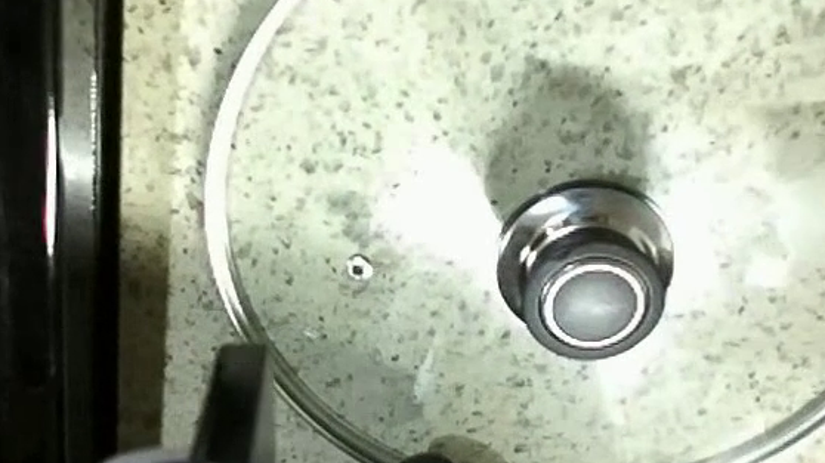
Input: how wide would u say the knob is
Output: 56 millimeters
